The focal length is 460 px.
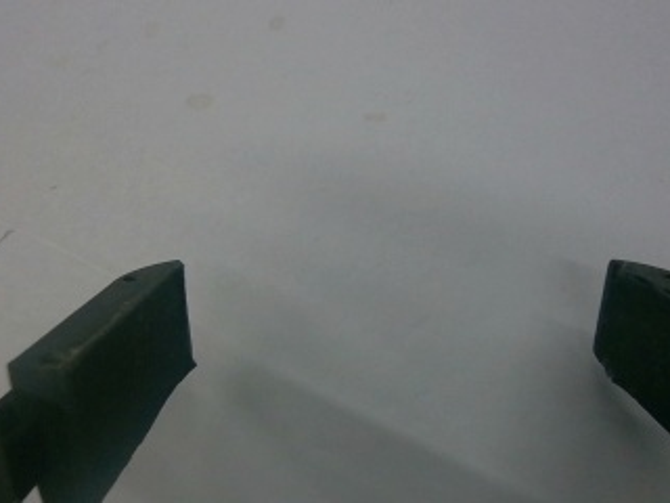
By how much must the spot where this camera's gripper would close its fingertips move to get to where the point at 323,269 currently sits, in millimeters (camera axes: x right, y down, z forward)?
(-15, -2, 7)

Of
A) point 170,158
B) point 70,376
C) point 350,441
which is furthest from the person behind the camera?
point 170,158

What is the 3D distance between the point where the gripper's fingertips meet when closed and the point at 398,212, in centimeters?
2.1

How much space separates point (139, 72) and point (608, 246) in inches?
6.23

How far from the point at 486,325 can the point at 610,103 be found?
0.08 metres

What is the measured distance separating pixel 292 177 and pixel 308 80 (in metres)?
0.04

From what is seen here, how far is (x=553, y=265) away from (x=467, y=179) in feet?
0.11

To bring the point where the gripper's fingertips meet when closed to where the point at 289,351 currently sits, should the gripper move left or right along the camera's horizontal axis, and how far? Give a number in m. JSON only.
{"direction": "left", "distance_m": 0.023}

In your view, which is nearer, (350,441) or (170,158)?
(350,441)

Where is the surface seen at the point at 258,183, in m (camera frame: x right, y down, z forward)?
(-0.022, -0.020, 0.134)

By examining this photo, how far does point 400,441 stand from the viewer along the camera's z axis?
0.10 meters

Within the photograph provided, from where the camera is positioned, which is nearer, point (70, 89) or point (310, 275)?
point (310, 275)

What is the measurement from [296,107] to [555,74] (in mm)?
82

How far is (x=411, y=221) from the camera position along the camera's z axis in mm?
122

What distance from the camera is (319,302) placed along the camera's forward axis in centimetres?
11.5

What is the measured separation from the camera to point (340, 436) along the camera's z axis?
3.96 inches

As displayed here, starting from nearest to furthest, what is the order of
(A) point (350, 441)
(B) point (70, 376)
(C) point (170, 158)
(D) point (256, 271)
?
(B) point (70, 376)
(A) point (350, 441)
(D) point (256, 271)
(C) point (170, 158)

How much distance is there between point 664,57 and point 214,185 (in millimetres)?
144

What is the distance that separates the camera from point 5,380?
0.378ft

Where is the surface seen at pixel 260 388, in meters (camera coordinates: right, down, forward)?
(-0.017, 0.032, 0.107)

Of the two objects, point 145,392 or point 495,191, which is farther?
point 495,191

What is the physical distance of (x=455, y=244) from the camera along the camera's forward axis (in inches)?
4.64

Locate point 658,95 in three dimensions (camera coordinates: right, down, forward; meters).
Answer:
(0.096, -0.047, 0.132)

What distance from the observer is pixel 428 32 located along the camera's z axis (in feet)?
0.50

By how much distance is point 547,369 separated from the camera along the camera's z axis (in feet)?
0.33

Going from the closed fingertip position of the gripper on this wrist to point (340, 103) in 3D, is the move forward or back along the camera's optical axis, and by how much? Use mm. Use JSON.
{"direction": "forward", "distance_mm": 32}

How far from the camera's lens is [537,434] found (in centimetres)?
9.6
